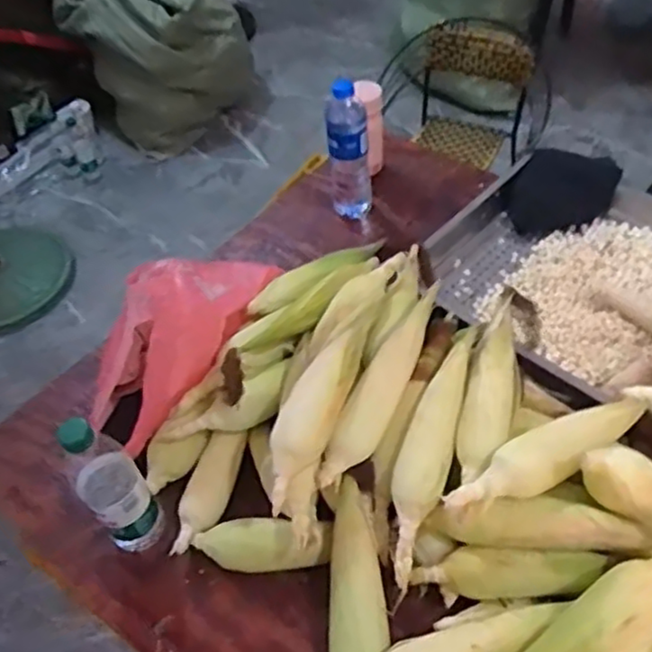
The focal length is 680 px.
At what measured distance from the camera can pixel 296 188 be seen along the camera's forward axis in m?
1.231

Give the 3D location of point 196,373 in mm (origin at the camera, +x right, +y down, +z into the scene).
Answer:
(-159, 58, 832)

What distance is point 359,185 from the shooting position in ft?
3.629

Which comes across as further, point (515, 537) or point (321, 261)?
point (321, 261)

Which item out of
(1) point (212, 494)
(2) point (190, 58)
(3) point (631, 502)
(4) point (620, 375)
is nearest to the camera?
(3) point (631, 502)

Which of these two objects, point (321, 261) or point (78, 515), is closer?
point (78, 515)

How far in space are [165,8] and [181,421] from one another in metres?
1.890

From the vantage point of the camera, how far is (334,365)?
748 mm

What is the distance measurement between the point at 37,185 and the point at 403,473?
2.126 m

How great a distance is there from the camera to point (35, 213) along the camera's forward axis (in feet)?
8.182

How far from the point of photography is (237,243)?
3.653ft

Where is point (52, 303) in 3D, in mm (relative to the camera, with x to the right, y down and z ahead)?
(-833, -67, 2064)

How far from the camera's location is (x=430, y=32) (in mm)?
1860

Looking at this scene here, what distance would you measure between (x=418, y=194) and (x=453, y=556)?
69.8 centimetres

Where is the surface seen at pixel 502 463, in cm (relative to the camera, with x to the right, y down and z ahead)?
(17.4, 13.5, 66.7)

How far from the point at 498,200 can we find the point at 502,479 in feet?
1.910

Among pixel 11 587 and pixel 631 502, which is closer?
pixel 631 502

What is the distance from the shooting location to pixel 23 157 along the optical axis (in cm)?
249.8

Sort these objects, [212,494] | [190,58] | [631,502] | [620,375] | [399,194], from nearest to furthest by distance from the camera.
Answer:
[631,502] → [212,494] → [620,375] → [399,194] → [190,58]

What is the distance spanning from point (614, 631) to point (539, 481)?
143 millimetres

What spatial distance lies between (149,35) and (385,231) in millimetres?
1566

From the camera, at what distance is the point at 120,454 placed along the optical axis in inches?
29.72

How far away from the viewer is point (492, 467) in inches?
26.28
